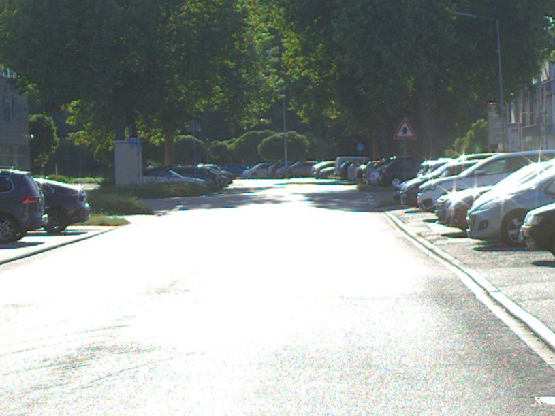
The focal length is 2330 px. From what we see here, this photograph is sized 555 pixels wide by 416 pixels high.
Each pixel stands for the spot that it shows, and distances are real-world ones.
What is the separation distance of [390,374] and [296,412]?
2.91 meters

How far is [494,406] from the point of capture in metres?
15.9

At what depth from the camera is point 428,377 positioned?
18.0 meters

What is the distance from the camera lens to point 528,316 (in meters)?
24.0

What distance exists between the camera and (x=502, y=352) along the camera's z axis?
2021 centimetres

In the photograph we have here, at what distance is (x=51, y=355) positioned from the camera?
20062 millimetres

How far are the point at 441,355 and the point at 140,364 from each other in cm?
272

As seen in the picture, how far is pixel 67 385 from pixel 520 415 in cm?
363

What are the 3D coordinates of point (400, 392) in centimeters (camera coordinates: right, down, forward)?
(89, 133, 1686)

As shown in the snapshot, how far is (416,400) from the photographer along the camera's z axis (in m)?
16.3

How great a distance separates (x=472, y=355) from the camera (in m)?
20.0

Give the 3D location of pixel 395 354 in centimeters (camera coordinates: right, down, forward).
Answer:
(101, 125, 1999)

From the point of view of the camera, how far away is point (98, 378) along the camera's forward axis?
58.4 ft

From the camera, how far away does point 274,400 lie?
16225 mm

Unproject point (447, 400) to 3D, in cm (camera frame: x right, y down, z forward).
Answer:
(119, 134, 1636)

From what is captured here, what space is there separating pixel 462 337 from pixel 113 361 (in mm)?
4258

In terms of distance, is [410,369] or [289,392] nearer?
[289,392]

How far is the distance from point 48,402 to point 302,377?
8.78 feet

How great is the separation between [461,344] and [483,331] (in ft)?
4.78

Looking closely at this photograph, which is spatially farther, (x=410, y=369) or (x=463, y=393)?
(x=410, y=369)
